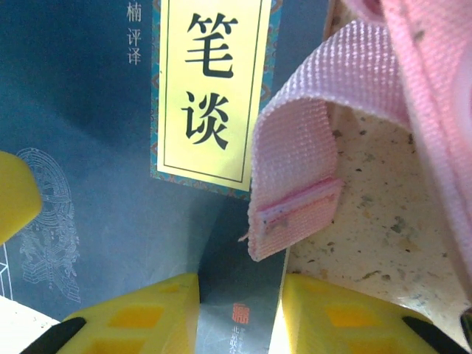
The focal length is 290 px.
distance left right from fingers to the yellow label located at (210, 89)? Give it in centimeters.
0.8 to the left
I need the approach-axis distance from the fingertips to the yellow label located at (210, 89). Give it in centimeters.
0.9
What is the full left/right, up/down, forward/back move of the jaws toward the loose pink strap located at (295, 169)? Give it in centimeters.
1.2 to the right, 4.5 up, 0.7 back
